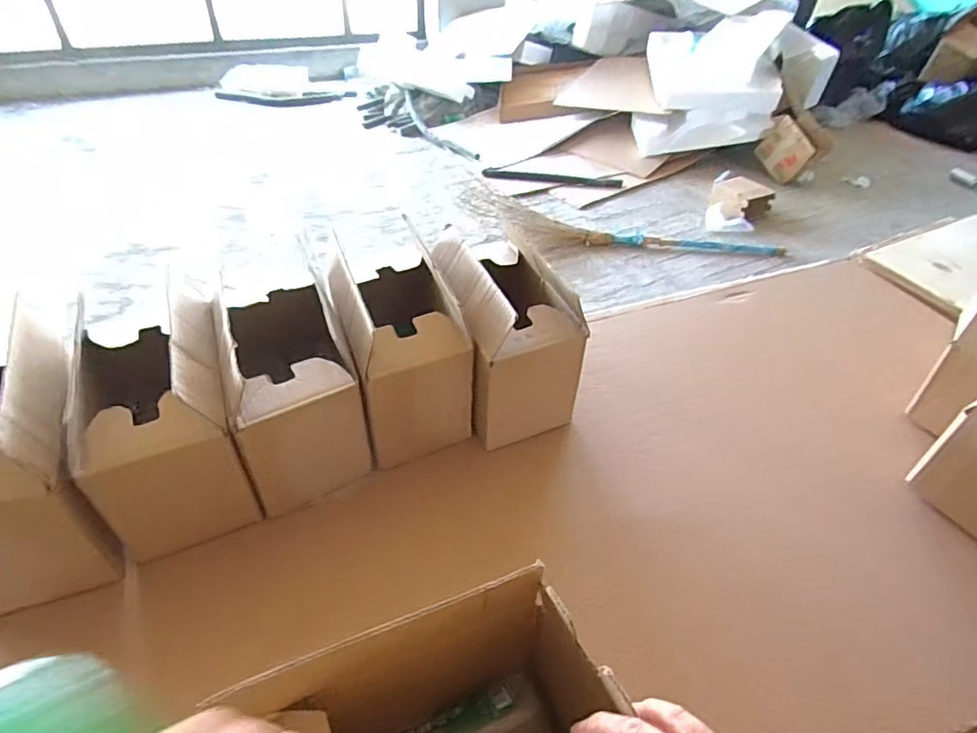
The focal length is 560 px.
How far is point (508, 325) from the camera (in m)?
0.69
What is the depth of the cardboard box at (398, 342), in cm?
71.6
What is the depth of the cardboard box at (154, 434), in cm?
63.1
